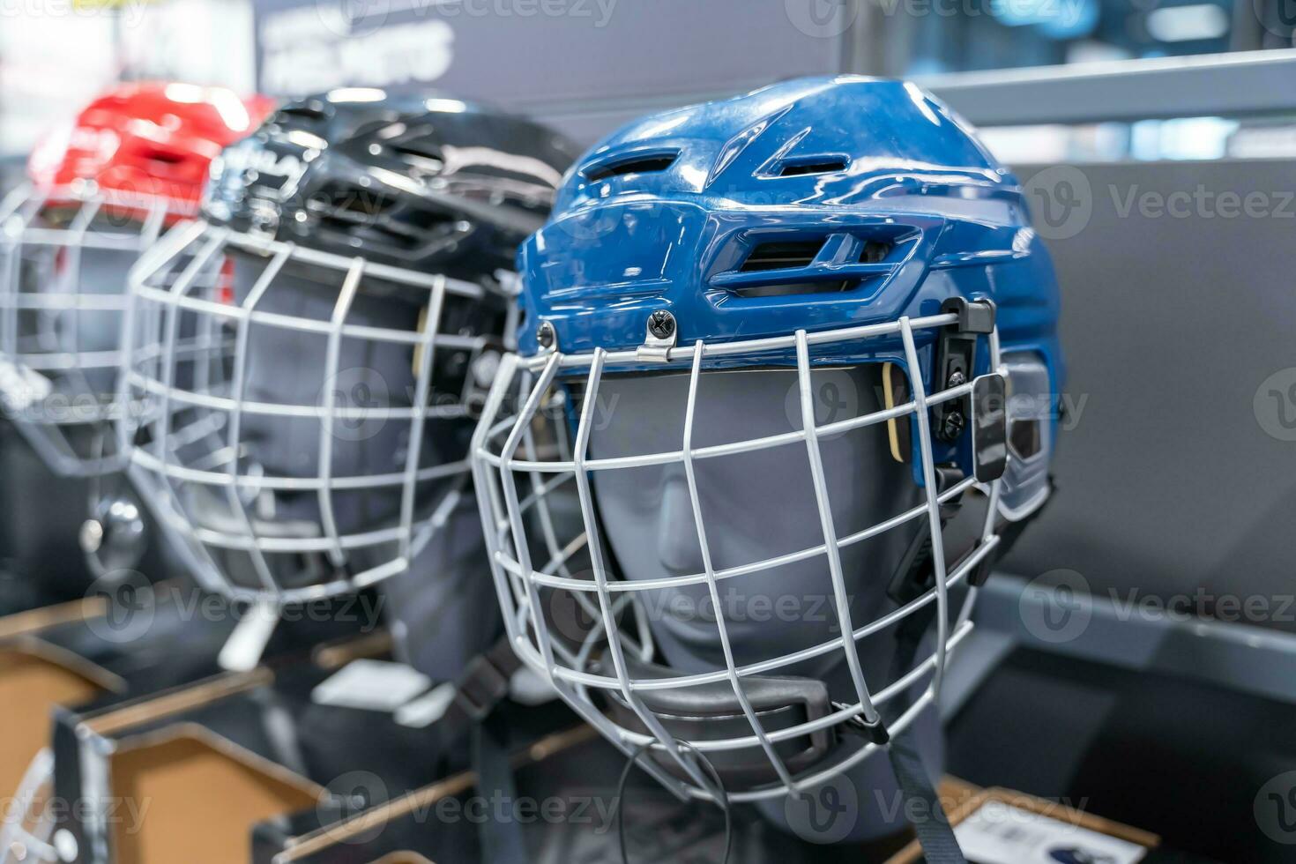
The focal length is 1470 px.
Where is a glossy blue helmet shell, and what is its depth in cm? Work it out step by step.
Location: (799, 201)
Opposite edges: (523, 248), (1028, 217)
Apparent size = √((1028 - 523)² + (248 - 217)²) = 506 px
Real size ≈ 22.5 cm
Depth = focal length × real size / apparent size = 1470 × 22.5 / 506 = 65.4 cm
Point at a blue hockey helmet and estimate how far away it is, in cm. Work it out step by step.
Location: (767, 424)
Opposite edges: (669, 781), (866, 82)
Apparent size = √((866 - 669)² + (781 - 82)²) = 726 px
Real size ≈ 32.9 cm
Depth = focal length × real size / apparent size = 1470 × 32.9 / 726 = 66.6 cm
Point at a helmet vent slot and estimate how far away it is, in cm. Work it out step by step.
Location: (631, 166)
Opposite edges: (584, 175), (678, 157)
Apparent size = √((678 - 584)² + (175 - 157)²) = 96 px
Real size ≈ 4.4 cm
Depth = focal length × real size / apparent size = 1470 × 4.4 / 96 = 67.4 cm
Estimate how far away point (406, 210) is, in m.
0.833
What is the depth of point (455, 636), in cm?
93.4
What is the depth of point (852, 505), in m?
0.672
